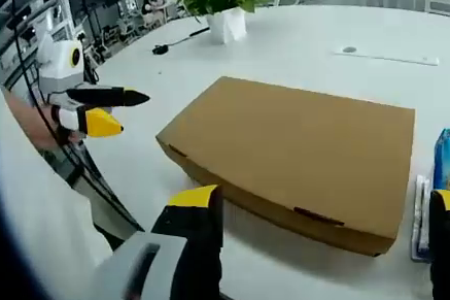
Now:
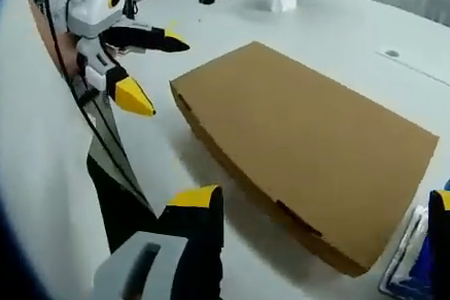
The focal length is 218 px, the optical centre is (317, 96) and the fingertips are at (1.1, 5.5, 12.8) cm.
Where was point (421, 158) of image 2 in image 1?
[404, 133]
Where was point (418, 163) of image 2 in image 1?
[403, 138]
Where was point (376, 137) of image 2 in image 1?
[359, 129]
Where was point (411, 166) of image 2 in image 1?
[397, 143]
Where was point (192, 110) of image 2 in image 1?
[187, 156]
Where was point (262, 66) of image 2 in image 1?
[236, 97]
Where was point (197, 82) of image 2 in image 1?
[182, 131]
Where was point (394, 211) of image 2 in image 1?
[398, 187]
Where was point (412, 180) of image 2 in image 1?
[403, 156]
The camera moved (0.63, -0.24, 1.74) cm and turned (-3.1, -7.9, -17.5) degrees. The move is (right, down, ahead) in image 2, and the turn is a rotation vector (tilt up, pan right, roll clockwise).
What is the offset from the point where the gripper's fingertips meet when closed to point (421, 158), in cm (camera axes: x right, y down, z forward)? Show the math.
Same point in image 1: (404, 133)
Lens distortion: too large to triangulate
Depth ≈ 18.0 cm
Right of the camera ≈ 9.6 cm
Down from the camera ≈ 5.8 cm
From the fingertips = (right, down, depth) − fingertips = (9.6, 5.8, 18.0) − (1.1, 5.5, 12.8) = (8.5, 0.3, 5.2) cm
Would closing now pinch that exact spot? no
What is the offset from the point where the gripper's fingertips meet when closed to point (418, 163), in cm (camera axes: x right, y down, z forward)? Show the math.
Same point in image 1: (403, 138)
Lens distortion: too large to triangulate
Depth ≈ 17.5 cm
Right of the camera ≈ 9.1 cm
Down from the camera ≈ 6.1 cm
From the fingertips = (right, down, depth) − fingertips = (9.1, 6.1, 17.5) − (1.1, 5.5, 12.8) = (8.0, 0.6, 4.7) cm
Would closing now pinch that exact spot? no
